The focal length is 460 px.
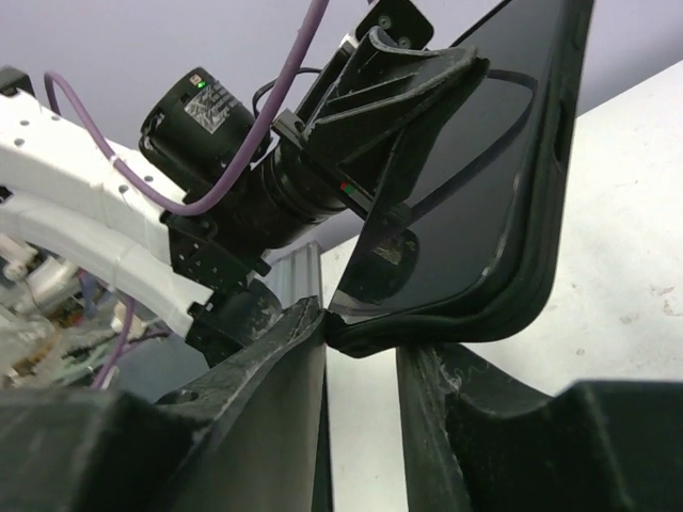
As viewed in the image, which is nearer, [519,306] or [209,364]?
[519,306]

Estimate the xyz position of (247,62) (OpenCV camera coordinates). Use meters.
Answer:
(-0.123, -0.255, 0.616)

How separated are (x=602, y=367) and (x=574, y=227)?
0.595 feet

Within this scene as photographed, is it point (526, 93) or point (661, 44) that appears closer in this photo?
point (526, 93)

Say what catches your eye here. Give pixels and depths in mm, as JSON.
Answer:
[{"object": "glossy screen", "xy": [456, 181], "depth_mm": 128}]

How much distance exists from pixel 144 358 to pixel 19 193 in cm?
43.4

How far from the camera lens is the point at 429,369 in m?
0.090

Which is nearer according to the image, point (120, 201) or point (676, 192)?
point (120, 201)

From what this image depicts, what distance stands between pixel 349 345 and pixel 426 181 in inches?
2.20

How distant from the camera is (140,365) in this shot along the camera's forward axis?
2.516 feet

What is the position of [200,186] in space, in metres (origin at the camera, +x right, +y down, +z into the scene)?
(-0.093, -0.046, 0.314)

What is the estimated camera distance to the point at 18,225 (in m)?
0.416

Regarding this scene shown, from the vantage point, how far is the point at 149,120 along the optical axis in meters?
0.287

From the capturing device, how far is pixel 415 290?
11.2 centimetres

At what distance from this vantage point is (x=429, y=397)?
3.10 inches

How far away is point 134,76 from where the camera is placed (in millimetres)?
617

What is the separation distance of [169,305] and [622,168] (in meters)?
0.507

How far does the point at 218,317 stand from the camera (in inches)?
16.95
